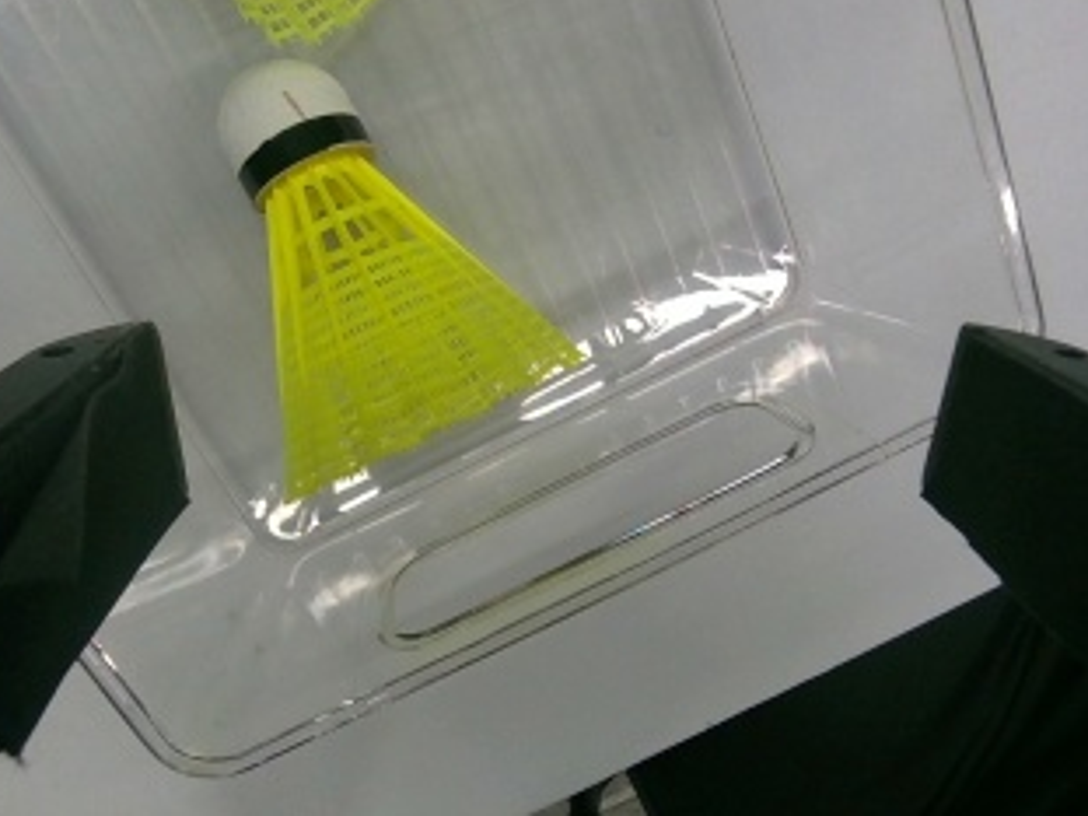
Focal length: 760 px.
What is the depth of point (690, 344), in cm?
19.5
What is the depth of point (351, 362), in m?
0.14
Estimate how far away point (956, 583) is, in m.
0.23
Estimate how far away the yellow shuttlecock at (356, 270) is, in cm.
14.0
